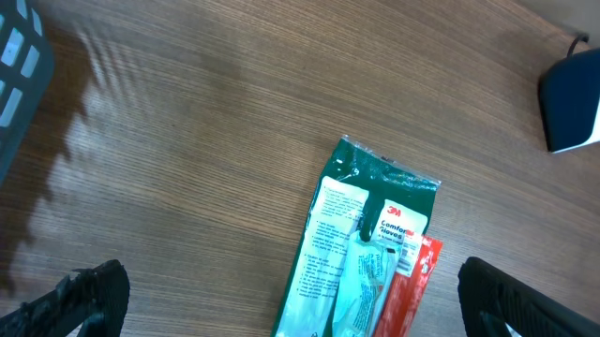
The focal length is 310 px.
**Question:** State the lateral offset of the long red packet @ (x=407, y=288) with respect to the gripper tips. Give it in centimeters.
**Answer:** Something like 10.8 cm to the right.

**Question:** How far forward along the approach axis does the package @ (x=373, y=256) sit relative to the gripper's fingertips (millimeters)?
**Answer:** 156 mm ahead.

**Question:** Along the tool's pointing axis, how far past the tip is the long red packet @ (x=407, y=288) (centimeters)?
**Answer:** 15.4 cm from the fingertips.

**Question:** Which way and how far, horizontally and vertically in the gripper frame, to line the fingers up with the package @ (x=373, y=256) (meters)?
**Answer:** It's 0.070 m to the right and 0.132 m down in the gripper's frame.

